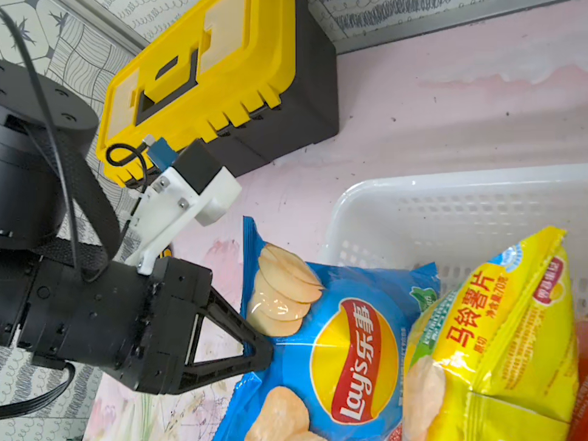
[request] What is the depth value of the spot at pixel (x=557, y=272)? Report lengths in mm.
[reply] 212 millimetres
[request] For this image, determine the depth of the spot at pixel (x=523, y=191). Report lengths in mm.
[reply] 328 millimetres
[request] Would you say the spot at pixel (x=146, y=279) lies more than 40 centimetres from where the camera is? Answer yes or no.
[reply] no
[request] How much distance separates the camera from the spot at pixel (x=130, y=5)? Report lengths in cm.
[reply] 69.4 centimetres
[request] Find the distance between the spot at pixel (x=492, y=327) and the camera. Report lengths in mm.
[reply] 213 millimetres
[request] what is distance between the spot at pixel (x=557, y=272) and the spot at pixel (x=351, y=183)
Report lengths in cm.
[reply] 33.5 centimetres
